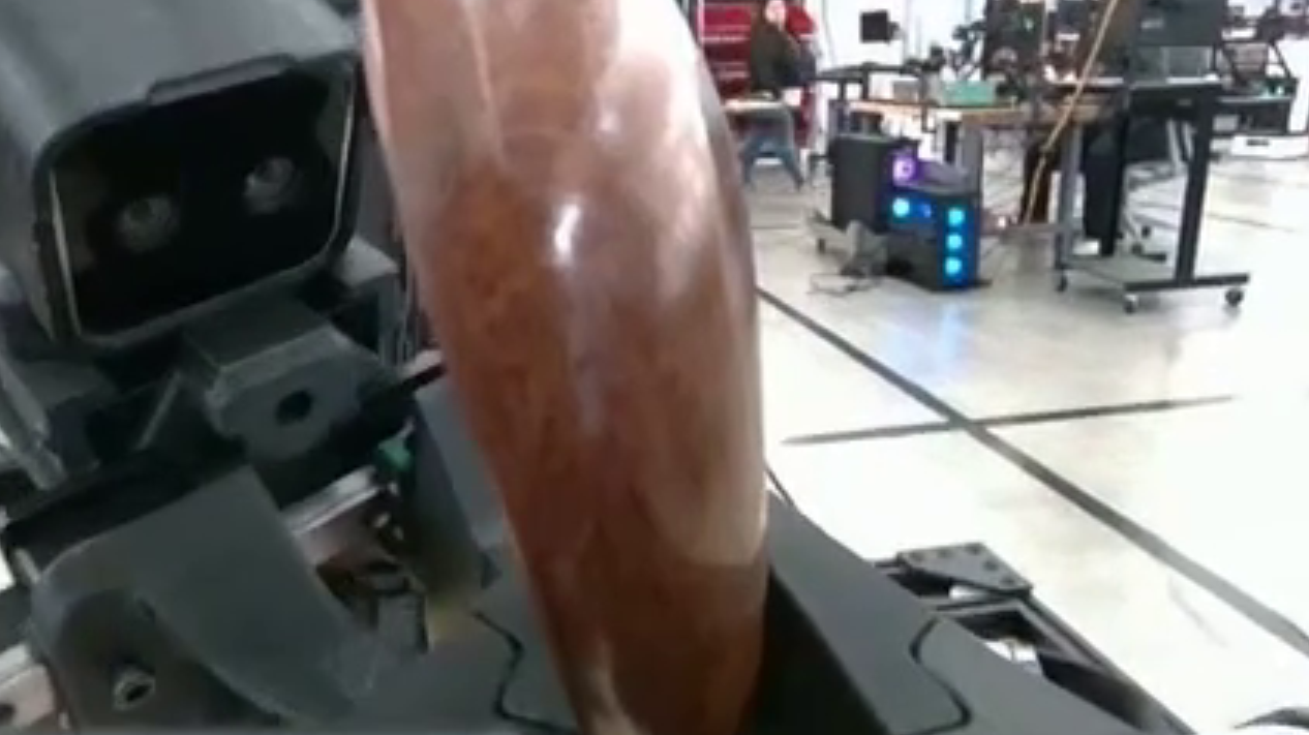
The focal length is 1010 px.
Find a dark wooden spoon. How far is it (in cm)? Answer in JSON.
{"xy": [559, 150], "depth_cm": 6.1}
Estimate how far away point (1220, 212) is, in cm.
553.3
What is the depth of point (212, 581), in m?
0.127
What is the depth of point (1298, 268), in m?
4.940
